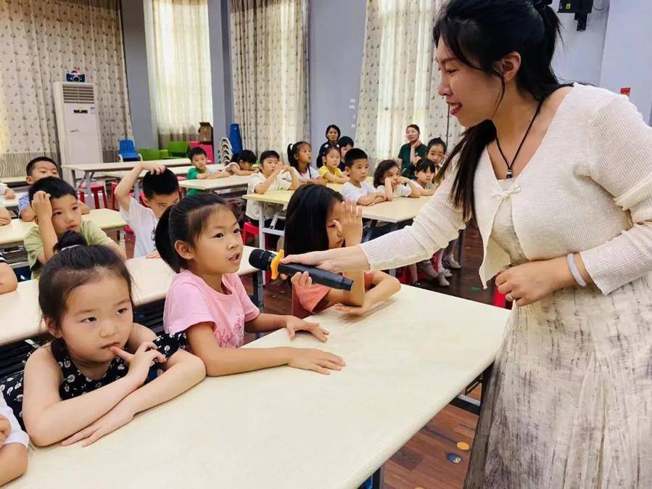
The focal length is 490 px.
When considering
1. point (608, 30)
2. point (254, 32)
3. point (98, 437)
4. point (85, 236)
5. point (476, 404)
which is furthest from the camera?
point (254, 32)

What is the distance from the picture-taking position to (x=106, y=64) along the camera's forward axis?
8.36 m

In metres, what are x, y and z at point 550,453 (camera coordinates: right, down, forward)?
(0.44, 0.41, 0.96)

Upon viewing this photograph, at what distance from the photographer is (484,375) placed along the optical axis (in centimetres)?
115

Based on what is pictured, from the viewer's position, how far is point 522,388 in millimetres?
1004

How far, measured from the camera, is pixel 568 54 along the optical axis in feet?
16.6

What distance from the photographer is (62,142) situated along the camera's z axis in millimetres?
7789

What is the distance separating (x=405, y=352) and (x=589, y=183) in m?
0.54

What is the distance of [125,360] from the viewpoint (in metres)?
0.98

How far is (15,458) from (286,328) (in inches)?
26.3

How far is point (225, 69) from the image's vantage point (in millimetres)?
8337

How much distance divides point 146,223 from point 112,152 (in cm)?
686

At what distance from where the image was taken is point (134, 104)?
28.7 feet

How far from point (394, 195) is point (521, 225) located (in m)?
2.99

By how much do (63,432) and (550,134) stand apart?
0.97 metres

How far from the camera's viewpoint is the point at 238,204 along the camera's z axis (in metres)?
4.89

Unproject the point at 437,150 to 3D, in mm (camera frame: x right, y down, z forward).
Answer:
(1037, -872, 4546)

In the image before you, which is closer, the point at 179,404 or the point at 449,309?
the point at 179,404

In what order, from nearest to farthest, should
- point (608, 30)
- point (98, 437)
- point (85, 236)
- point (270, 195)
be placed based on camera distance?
point (98, 437) < point (85, 236) < point (270, 195) < point (608, 30)

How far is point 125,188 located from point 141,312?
110cm

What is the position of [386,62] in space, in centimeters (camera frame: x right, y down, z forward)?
(80, -238, 639)

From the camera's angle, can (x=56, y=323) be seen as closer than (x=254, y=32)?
Yes

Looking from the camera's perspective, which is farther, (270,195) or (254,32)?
(254,32)
